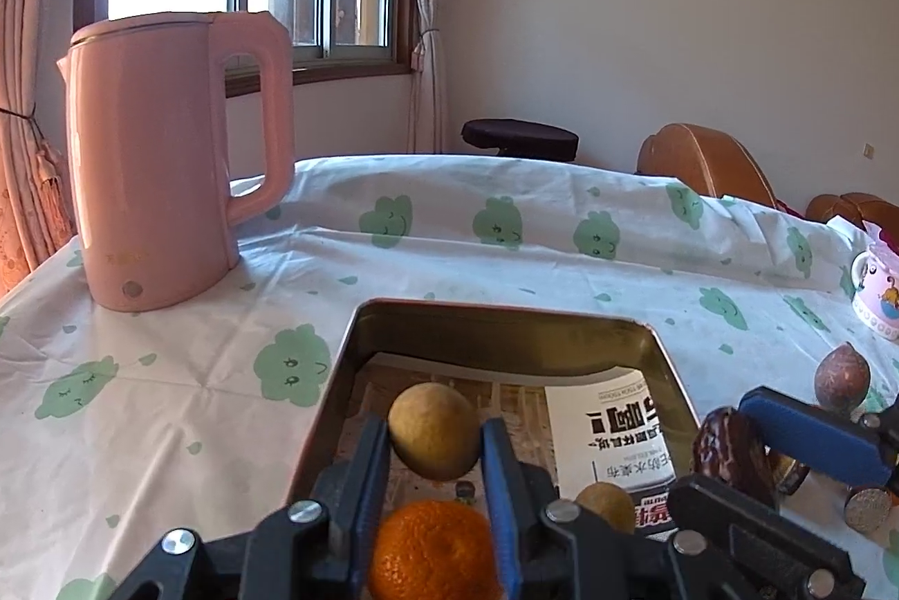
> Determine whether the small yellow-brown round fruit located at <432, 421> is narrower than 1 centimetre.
no
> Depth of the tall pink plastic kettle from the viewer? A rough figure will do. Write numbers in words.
twenty-four centimetres
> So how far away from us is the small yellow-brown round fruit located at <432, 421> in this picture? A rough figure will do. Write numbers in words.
eleven centimetres
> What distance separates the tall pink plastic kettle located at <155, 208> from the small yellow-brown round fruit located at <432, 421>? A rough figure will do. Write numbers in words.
twenty-six centimetres
